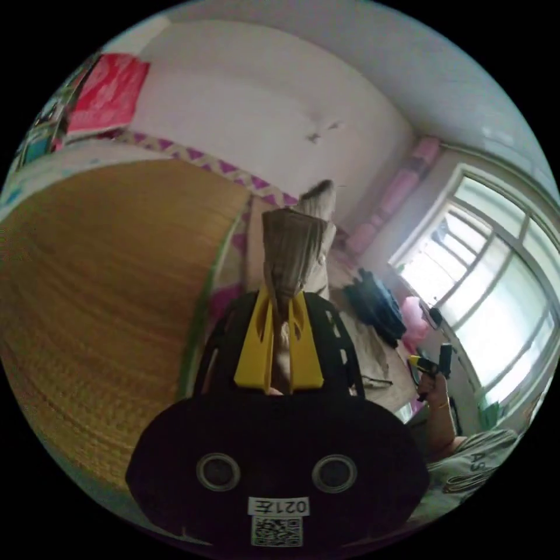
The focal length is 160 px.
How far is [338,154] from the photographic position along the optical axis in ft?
5.087

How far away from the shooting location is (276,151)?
146.3cm

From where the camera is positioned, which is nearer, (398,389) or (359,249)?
(398,389)

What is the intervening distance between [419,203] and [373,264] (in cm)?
106.8

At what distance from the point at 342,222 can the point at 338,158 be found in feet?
2.942

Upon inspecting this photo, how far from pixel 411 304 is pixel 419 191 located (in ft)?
5.412

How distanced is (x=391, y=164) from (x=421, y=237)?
1.110 meters

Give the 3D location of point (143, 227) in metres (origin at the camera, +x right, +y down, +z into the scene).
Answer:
(-0.456, -0.187, 0.396)

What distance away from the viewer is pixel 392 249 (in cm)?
180.0

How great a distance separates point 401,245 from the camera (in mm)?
1709

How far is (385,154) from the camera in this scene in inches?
60.90

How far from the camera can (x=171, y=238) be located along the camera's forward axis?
1.463 feet

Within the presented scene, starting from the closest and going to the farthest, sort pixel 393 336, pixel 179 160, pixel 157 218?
1. pixel 157 218
2. pixel 393 336
3. pixel 179 160

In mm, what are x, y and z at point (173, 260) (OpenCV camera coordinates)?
(-310, -69, 399)

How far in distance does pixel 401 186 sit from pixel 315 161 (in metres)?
1.190

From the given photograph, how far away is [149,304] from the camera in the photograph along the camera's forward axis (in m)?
0.279

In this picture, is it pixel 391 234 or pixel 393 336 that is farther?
pixel 391 234

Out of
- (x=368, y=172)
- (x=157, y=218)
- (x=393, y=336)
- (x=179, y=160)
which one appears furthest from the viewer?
(x=368, y=172)

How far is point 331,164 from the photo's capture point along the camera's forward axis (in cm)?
163.6

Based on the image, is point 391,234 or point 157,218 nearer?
point 157,218

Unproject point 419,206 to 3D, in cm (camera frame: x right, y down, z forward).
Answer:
(173.7, -100.9, 153.4)

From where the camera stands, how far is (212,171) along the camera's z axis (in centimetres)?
144.0

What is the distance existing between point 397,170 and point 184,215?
2.726m
